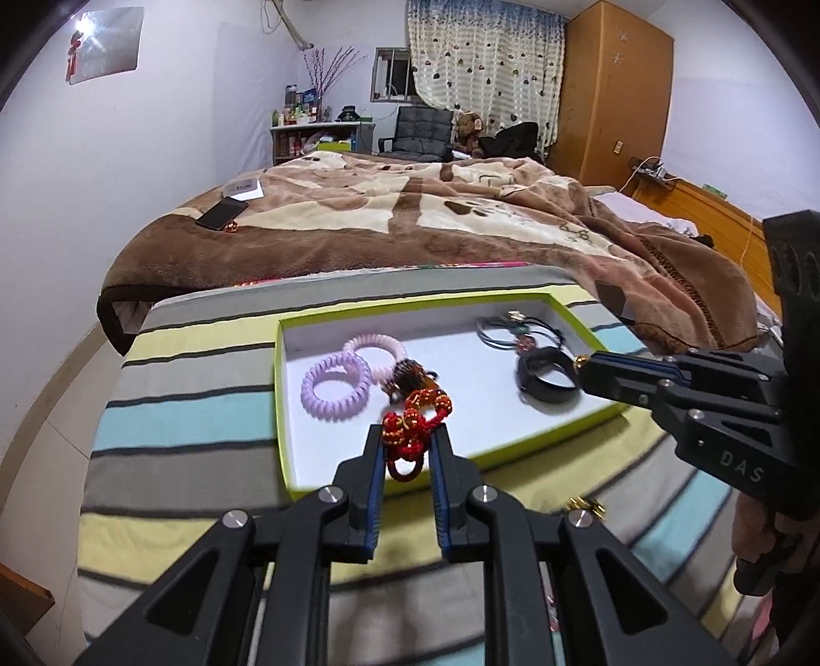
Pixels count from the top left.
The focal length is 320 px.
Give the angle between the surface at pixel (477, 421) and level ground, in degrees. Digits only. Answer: 2
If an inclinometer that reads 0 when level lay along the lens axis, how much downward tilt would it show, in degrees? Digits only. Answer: 38
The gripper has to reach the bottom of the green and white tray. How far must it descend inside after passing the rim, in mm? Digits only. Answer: 30
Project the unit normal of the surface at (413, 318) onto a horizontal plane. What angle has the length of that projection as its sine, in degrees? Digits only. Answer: 72
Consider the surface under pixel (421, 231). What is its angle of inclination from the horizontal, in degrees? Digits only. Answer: 2
